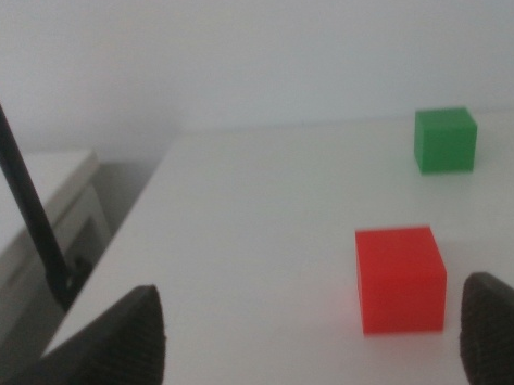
[request] When the green cube @ (444,126) is moved over to the red cube @ (401,270), does it end up farther from the camera or closer to it? Answer in JSON.
[reply] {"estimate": "closer"}
[request] which direction does the red cube @ (401,270) have to move sideways to be centered in the pic? Answer in JSON.
[reply] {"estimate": "left"}
[request] Which lateral side of the fingertips, as seen in the photo, is the green cube @ (444,126) on? Answer in JSON.
[reply] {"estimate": "right"}
